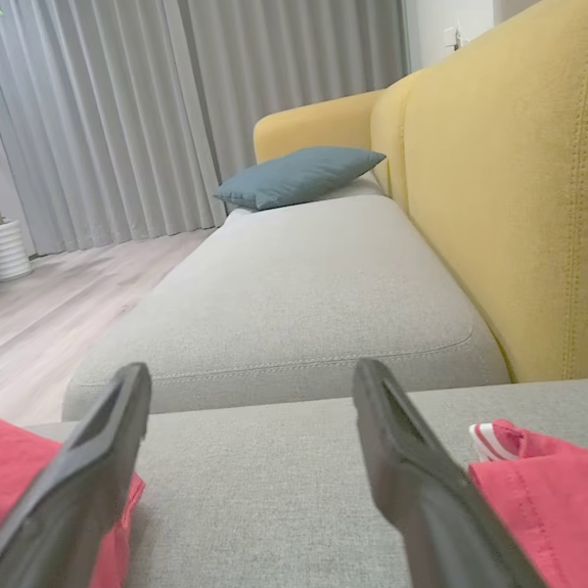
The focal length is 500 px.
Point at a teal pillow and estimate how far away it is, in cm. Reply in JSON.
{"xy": [297, 177], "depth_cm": 162.2}
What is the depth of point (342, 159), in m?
1.672
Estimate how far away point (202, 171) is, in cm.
369.7
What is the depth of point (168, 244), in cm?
352.7
